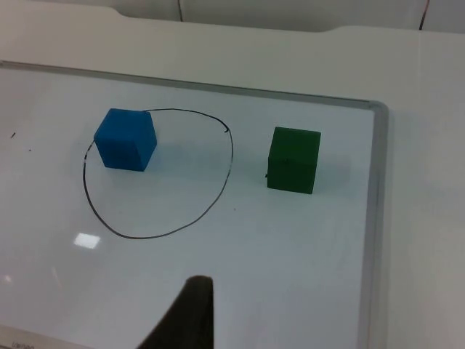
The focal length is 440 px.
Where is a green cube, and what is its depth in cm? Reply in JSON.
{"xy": [293, 158], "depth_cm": 44.5}
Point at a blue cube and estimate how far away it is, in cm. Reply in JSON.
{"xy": [125, 138], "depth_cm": 47.4}
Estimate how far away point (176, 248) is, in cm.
44.1
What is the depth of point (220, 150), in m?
0.528
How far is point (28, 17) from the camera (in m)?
0.778
